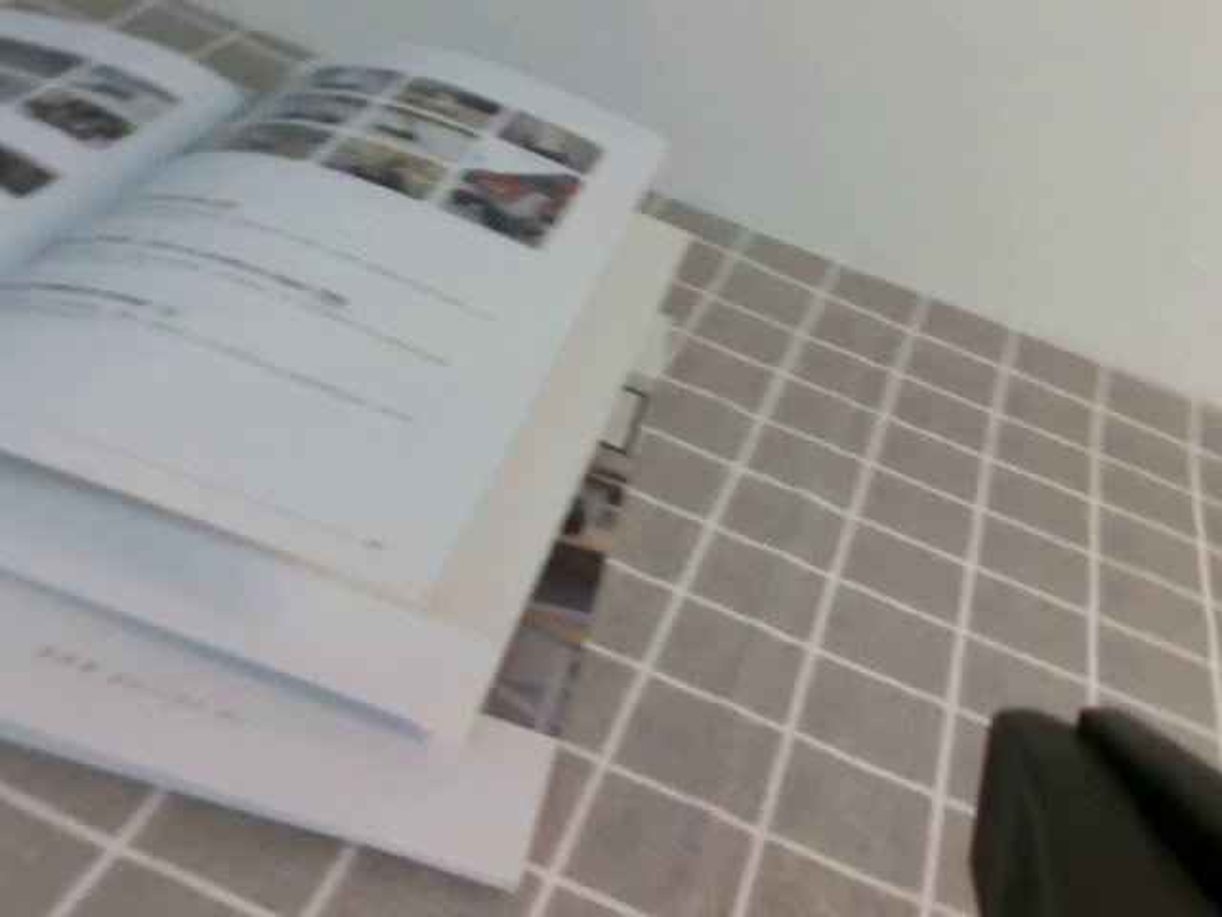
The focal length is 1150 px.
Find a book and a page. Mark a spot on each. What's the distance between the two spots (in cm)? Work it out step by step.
Book: pixel (277, 363), depth ~ 32.3 cm
Page: pixel (312, 329), depth ~ 33.7 cm
Offset in the image plane ~ 1.3 cm
Depth offset = 33.7 - 32.3 = 1.4 cm
Straight-line distance = sqrt(offset in the image plane**2 + depth offset**2) = sqrt(1.3**2 + 1.4**2) = 1.9 cm
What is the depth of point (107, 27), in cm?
55.2
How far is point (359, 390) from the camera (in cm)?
32.4
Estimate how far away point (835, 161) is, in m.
0.59
